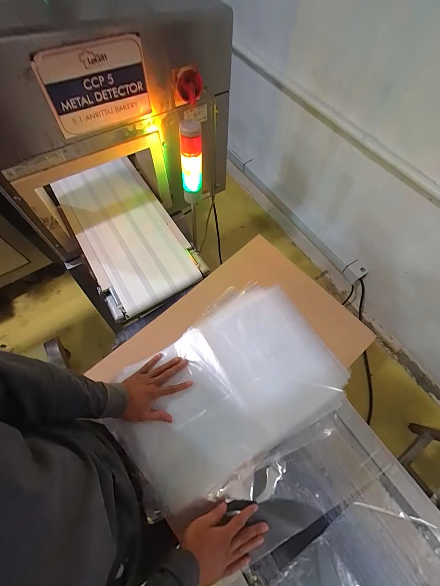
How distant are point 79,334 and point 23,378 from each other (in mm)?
1150

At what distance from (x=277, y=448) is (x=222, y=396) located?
0.16m

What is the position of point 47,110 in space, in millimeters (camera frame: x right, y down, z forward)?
(-347, -368, 542)

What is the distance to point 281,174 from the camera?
1681 millimetres

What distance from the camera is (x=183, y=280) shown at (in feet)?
2.48

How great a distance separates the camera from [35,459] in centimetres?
28.4

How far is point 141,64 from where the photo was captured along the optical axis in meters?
0.56

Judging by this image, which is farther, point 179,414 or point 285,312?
point 285,312

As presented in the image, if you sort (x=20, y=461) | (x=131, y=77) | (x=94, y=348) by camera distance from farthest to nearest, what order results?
(x=94, y=348), (x=131, y=77), (x=20, y=461)

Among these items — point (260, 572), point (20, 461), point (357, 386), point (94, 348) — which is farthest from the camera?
point (94, 348)

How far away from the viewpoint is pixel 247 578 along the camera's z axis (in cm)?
49.3

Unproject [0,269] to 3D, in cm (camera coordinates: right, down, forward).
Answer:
(-105.8, -11.3, 129.4)

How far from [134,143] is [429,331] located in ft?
4.60

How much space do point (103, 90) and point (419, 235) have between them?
3.712 feet

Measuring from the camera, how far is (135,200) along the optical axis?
2.916ft

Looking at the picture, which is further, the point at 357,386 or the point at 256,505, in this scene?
the point at 357,386

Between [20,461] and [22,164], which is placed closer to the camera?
[20,461]

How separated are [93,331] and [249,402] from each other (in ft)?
3.54

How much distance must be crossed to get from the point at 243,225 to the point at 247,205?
125 mm

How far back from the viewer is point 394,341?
1381 mm

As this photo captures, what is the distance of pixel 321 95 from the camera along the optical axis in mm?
1118

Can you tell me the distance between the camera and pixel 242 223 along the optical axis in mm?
1724

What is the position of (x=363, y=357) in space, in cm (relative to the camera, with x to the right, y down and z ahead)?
(71.6, 32.5, 134.5)
